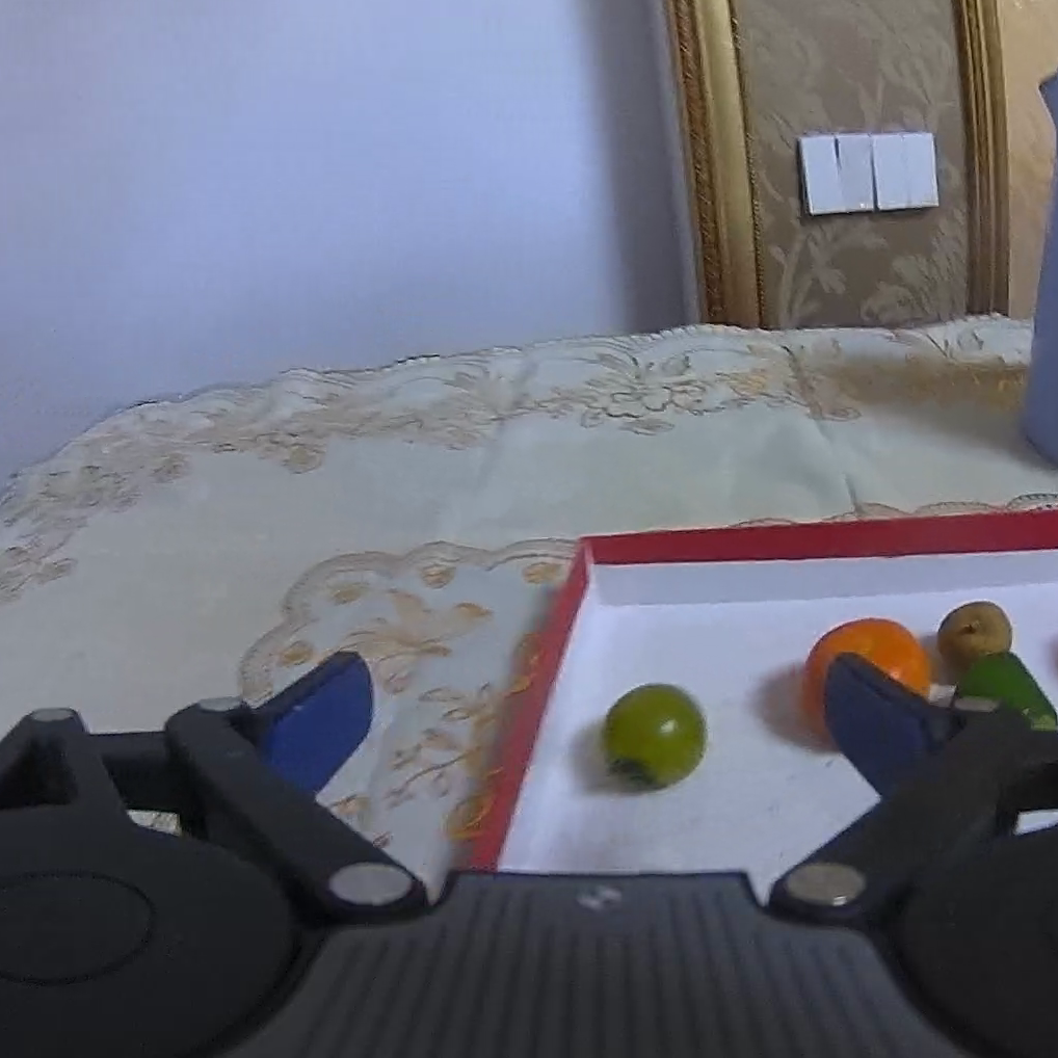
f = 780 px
### With the camera turned upside down around its lens axis, which side of the small green round fruit at pixel [655, 737] would the small brownish fruit at pixel [972, 633] be on, left or right?
left

### From the camera's view, is it untrue that the small brownish fruit at pixel [972, 633] is not to the left of the small green round fruit at pixel [655, 737]?
no

### Where should a text box go to avoid covering the red tray at pixel [914, 536], right or left?
left

